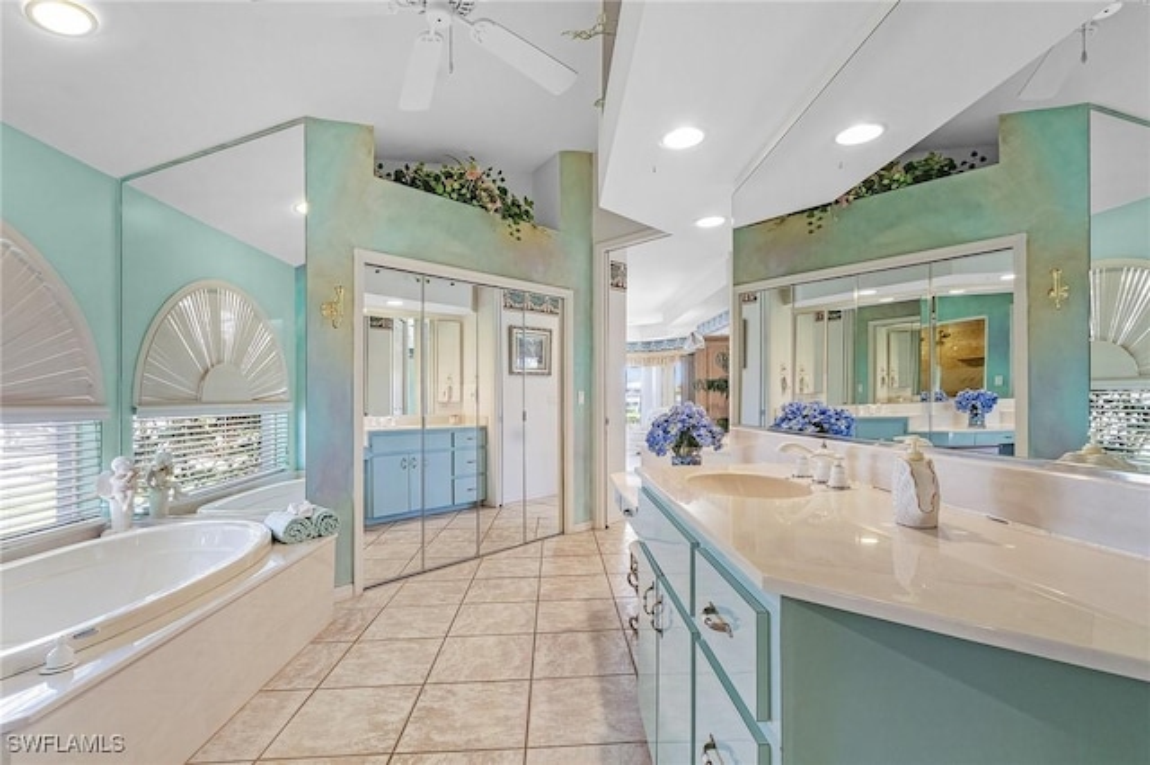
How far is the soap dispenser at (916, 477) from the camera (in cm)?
99.3
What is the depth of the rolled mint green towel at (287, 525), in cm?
246.9
